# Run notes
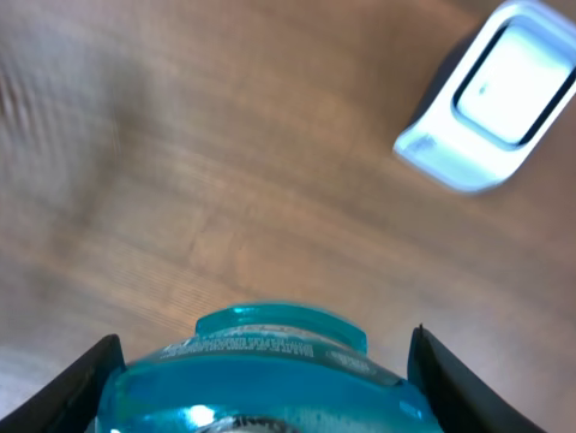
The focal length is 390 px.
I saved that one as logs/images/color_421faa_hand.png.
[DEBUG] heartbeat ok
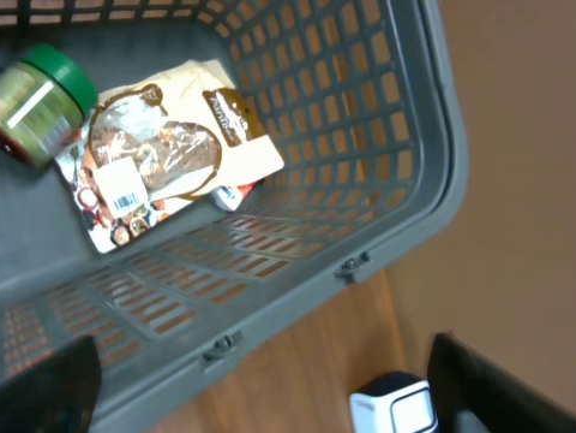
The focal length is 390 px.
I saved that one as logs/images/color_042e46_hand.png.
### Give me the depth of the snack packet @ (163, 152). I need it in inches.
15.7

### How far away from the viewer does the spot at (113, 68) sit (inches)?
15.5

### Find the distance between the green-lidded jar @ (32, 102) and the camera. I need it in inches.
11.6

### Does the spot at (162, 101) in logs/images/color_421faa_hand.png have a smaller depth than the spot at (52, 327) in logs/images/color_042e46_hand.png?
no

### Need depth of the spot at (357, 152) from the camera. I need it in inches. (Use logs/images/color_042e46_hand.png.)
15.5

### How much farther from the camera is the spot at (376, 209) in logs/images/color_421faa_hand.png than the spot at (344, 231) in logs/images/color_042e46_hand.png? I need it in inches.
2.2

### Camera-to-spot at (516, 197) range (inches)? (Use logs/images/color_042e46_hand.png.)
20.5

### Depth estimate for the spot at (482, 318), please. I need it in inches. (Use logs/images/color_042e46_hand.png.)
24.1

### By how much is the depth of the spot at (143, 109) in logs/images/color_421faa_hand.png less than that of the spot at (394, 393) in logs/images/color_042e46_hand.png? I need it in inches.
10.6

